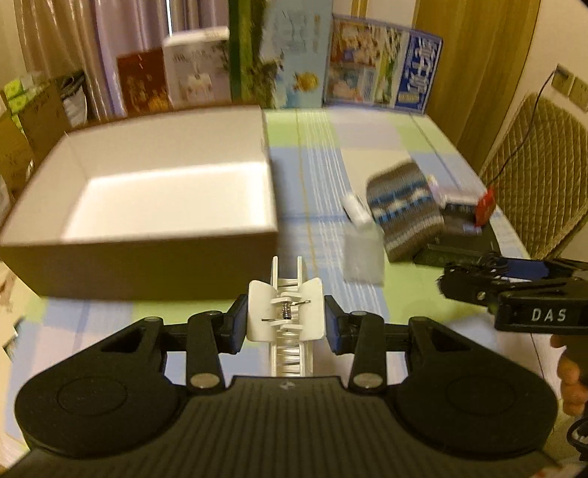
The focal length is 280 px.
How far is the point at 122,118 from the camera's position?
13.18 inches

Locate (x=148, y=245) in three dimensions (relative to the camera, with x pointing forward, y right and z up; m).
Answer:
(0.205, -0.119, -0.006)

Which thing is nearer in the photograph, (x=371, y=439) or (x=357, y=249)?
(x=371, y=439)

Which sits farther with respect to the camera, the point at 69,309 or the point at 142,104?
the point at 142,104

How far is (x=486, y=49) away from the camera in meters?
0.547

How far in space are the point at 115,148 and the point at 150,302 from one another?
268mm

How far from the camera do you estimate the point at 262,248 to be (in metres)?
0.227

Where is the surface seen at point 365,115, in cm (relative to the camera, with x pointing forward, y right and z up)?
(59.4, 16.9, 29.1)

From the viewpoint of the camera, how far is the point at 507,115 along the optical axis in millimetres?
736

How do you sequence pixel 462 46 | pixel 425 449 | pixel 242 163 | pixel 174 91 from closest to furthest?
pixel 425 449
pixel 242 163
pixel 174 91
pixel 462 46

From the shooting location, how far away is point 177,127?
36.7 centimetres

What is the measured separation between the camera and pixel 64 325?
0.243m

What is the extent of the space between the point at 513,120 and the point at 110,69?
6.205 ft

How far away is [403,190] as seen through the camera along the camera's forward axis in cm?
36.3

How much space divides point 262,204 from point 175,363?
0.242 metres

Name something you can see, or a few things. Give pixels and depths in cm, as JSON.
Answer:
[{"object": "checked tablecloth", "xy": [320, 145], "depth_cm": 49.9}]

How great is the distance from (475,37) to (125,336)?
0.971 metres

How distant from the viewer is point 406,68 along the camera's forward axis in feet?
1.739
